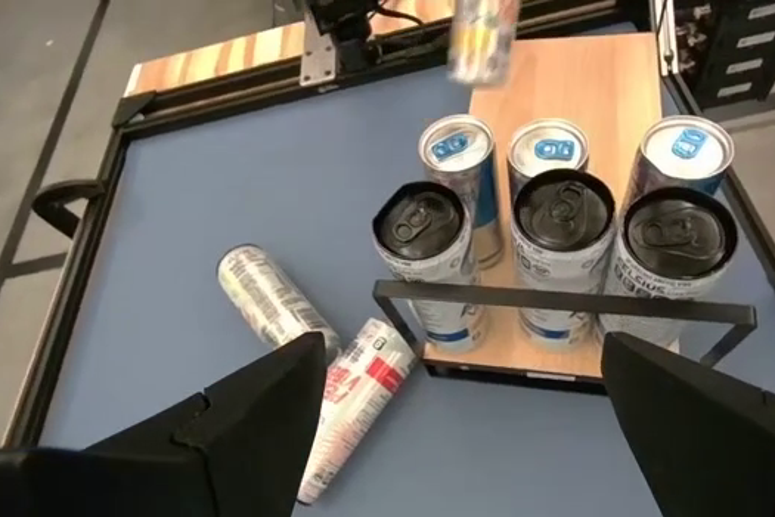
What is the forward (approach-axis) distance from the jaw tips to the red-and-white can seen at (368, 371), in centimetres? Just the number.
24.9
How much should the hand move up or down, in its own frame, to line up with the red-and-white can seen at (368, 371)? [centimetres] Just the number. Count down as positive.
16.1
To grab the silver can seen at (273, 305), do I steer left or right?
left
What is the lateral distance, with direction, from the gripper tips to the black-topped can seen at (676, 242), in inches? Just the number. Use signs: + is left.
-4.8
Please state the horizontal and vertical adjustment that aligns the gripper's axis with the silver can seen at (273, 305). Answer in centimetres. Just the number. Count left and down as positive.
14.9, 13.0
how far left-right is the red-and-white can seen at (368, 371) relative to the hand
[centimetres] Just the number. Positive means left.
5.5
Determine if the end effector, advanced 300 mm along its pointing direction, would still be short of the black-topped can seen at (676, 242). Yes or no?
no
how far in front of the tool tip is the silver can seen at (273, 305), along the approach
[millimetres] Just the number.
314
